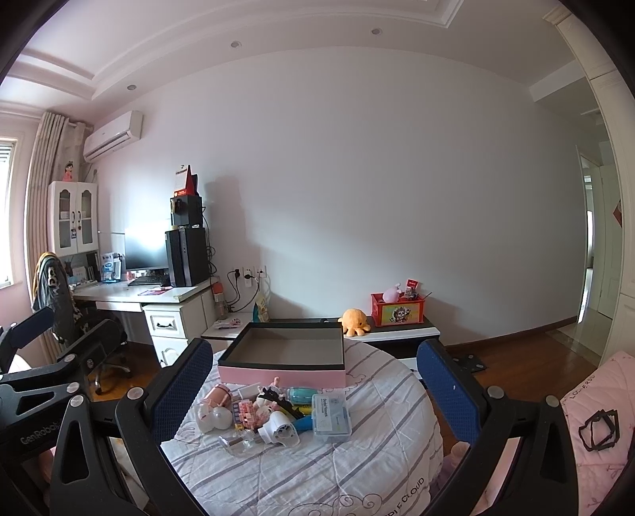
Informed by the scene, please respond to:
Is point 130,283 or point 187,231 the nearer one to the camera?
point 187,231

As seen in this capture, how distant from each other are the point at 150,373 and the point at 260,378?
173.6 cm

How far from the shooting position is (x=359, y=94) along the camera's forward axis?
1.467m

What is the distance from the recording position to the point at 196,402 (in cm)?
41.5

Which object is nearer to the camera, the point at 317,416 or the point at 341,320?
the point at 317,416

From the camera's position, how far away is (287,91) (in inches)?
58.77

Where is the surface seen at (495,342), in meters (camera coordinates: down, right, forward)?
(0.640, 1.650, 1.696)

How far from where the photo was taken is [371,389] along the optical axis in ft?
1.490

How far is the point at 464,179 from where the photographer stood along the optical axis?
151.8cm

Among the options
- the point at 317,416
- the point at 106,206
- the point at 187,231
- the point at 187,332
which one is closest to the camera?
the point at 317,416

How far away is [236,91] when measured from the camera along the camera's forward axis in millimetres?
1505

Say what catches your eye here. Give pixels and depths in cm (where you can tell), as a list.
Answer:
- low cabinet (397, 334): 138.2 cm
- clear plastic case (331, 415)

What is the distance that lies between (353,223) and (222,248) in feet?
3.150

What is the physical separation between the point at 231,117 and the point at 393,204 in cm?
139.0

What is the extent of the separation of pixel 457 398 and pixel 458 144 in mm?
2058

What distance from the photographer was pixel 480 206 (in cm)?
154.1

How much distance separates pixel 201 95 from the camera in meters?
1.517

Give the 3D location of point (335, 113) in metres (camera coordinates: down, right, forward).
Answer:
(-1.153, 0.165, 1.508)
